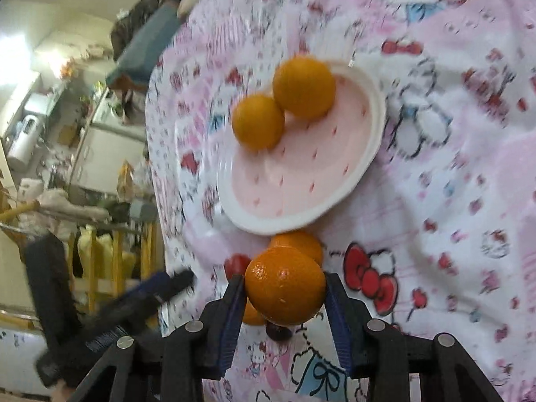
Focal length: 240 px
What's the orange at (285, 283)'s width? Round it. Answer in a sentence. The width of the orange at (285, 283) is 4 centimetres.
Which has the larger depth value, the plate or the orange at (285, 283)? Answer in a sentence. Of the pair the plate and the orange at (285, 283), the one farther out is the plate.
